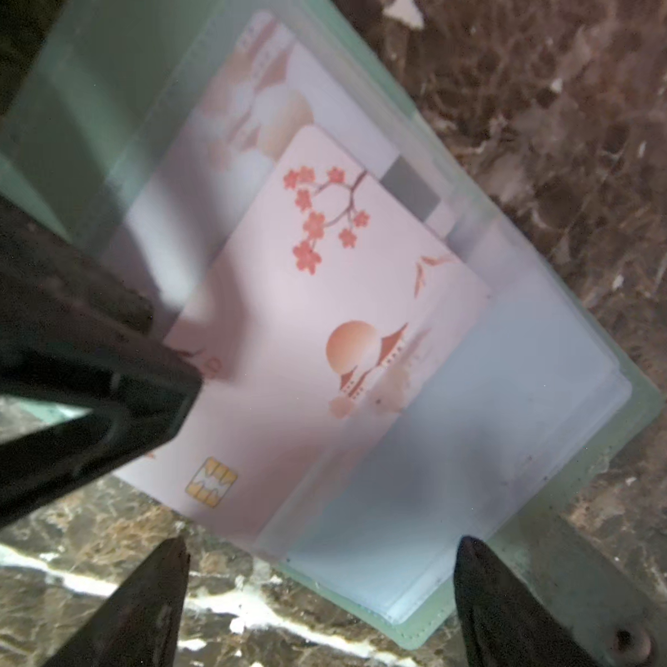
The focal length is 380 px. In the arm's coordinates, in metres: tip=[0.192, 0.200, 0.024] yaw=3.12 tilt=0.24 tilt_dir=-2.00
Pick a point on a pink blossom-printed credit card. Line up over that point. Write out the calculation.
Pink blossom-printed credit card: at (335, 304)
Spot straight below the gripper: (311, 536)
Offset right in the image ~ 0.006 m
Offset up in the image ~ 0.060 m
Image right, in the arm's axes = (cos(yaw), sin(yaw)) = (cos(3.12), sin(3.12)) = (-1.000, 0.022)
Image up, in the arm's axes = (-sin(yaw), cos(yaw)) = (-0.022, -1.000)
Move = offset right * image right + offset up * image up = 0.006 * (-1.000, 0.022) + 0.060 * (-0.022, -1.000) = (-0.007, -0.060) m
Target = tip + move = (0.192, 0.200) + (-0.007, -0.060) = (0.185, 0.140) m
Distance to move = sqrt((-0.007)**2 + (-0.060)**2) = 0.060 m
Lined up already (within 0.02 m)? 0.060 >= 0.02, so no
